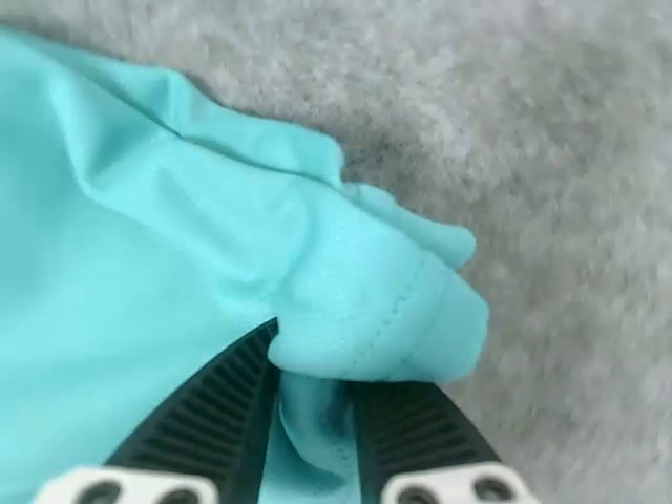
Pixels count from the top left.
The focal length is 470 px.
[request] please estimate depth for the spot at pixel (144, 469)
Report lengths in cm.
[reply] Estimated at 7.7 centimetres.
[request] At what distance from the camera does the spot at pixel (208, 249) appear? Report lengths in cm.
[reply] Maybe 12.3 centimetres.
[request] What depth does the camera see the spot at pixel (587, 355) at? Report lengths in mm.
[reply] Its depth is about 172 millimetres.
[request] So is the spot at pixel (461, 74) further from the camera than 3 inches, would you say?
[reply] yes
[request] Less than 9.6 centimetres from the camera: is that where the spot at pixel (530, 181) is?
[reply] no
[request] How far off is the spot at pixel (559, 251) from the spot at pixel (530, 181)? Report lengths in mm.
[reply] It comes to 27 millimetres.
